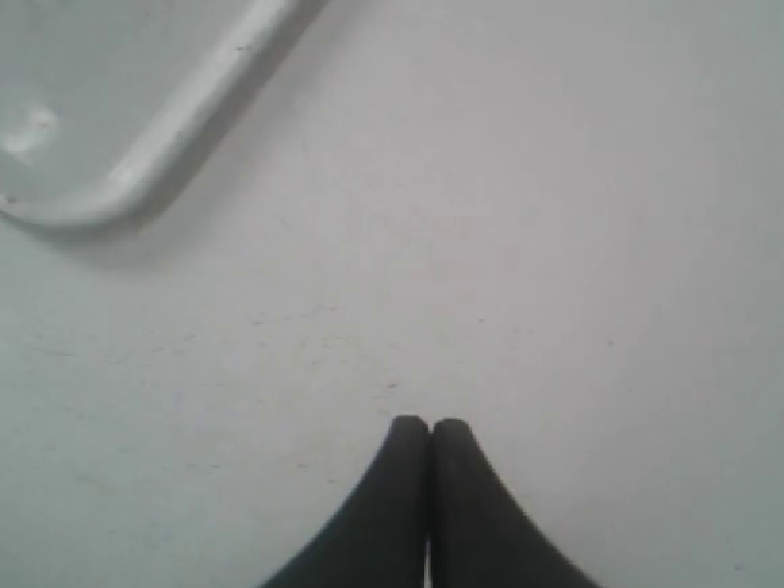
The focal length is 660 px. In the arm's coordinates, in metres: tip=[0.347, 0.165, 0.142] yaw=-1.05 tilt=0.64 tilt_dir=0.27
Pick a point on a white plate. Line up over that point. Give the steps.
White plate: pixel (112, 81)
Going straight down, the gripper lands at: (353, 470)
Gap right in the image ~ -0.101 m
Gap up in the image ~ 0.148 m
Image right, in the arm's axes = (cos(yaw), sin(yaw)) = (cos(-1.05), sin(-1.05)) = (0.498, -0.867)
Image up, in the arm's axes = (-sin(yaw), cos(yaw)) = (0.867, 0.498)
Move = gap right * image right + gap up * image up = -0.101 * (0.498, -0.867) + 0.148 * (0.867, 0.498) = (0.078, 0.161) m
Target = tip + move = (0.347, 0.165) + (0.078, 0.161) = (0.425, 0.326) m
Length of the move = sqrt(0.078**2 + 0.161**2) = 0.179 m
Lined up before the move (within 0.02 m)? 0.179 >= 0.02, so no
